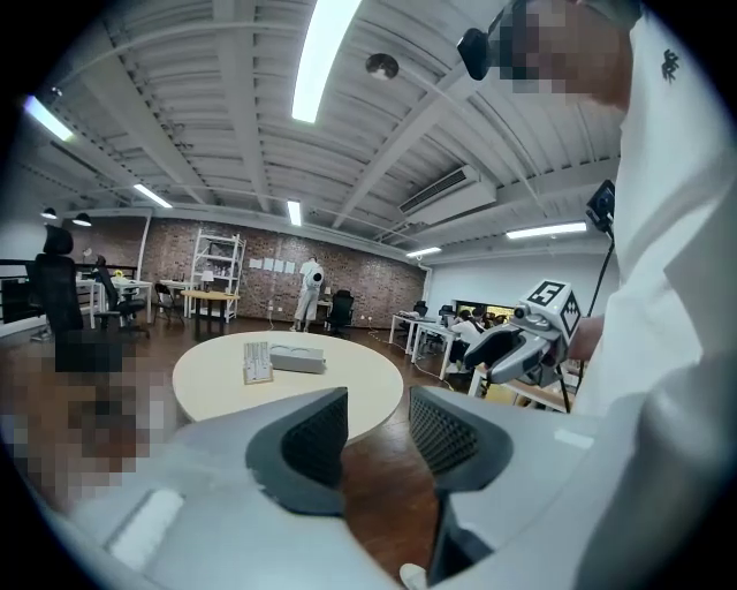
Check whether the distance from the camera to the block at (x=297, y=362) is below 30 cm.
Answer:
Nope
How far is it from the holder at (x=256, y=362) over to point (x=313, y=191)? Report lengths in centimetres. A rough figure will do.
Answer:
~342 cm
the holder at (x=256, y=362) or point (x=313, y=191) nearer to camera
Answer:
The holder at (x=256, y=362)
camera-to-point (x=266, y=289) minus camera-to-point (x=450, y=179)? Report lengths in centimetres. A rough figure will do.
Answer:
~211 cm
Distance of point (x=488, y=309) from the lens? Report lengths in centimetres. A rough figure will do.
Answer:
~355 cm
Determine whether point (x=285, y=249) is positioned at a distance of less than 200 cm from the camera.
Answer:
Nope
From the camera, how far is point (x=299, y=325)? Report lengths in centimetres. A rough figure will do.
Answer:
~376 cm
